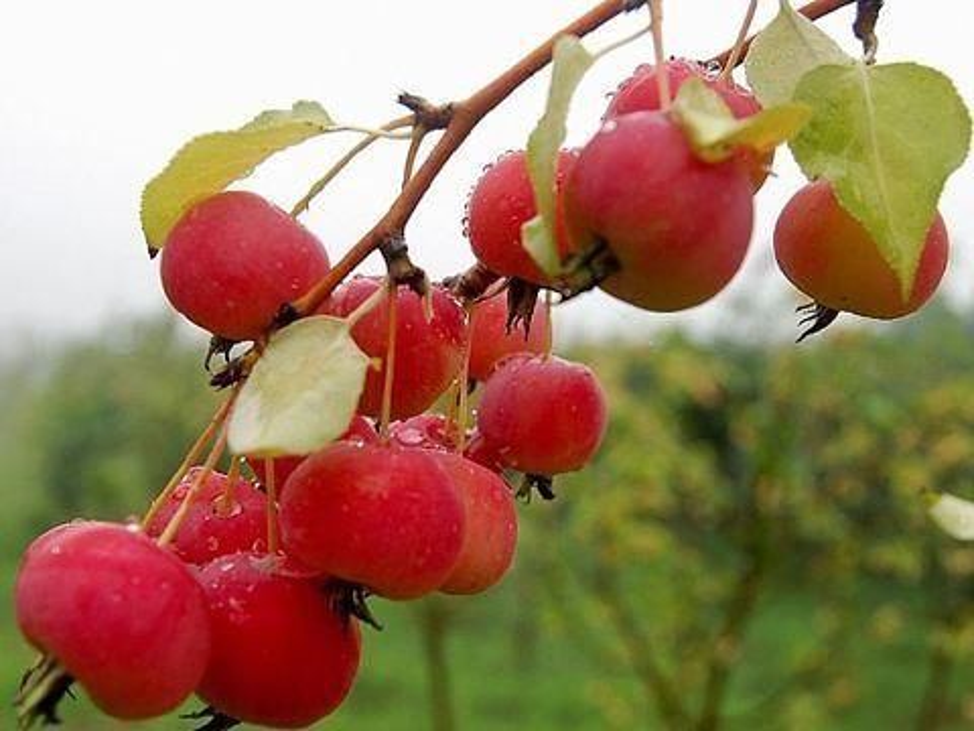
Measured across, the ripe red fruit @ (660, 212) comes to 3.2 cm.
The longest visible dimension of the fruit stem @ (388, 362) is 2.9 cm.
